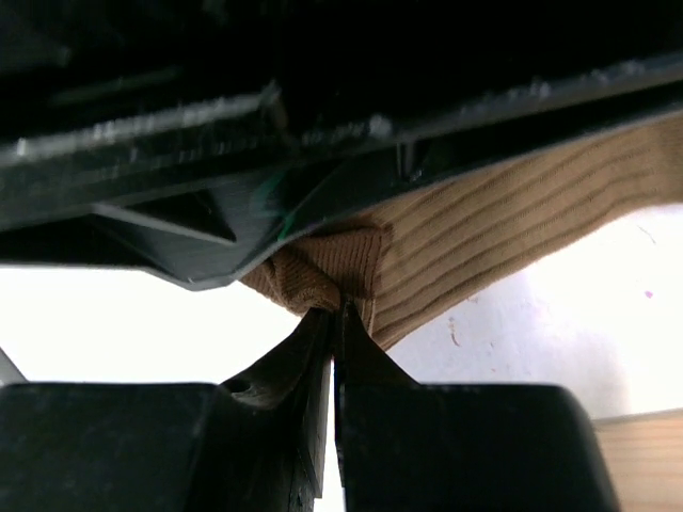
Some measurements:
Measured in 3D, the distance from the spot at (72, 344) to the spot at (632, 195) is 24 cm.
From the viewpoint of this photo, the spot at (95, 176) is 4 cm away.
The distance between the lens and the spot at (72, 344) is 20 cm.
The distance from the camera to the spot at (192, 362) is 19 cm.
